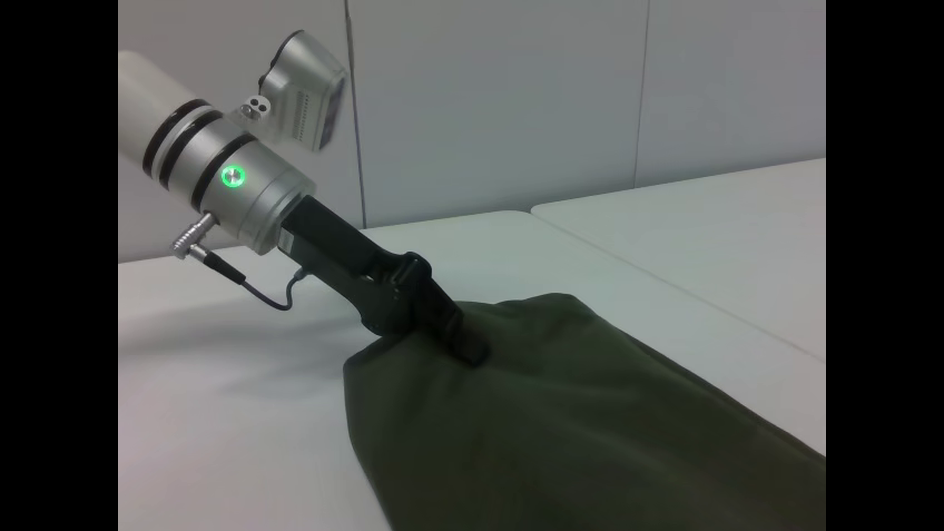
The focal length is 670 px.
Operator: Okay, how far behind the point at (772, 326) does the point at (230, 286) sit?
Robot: ~10.1 centimetres
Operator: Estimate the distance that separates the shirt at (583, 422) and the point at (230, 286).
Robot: ~37.7 centimetres
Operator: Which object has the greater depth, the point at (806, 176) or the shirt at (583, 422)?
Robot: the point at (806, 176)
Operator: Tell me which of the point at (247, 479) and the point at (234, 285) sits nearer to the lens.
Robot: the point at (247, 479)
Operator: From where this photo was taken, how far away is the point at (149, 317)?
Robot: ~57.1 centimetres
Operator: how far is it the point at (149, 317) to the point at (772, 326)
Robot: ~50.5 centimetres
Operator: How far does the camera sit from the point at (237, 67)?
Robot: ~68.6 centimetres
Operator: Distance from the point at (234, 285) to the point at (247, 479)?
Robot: ~29.4 centimetres
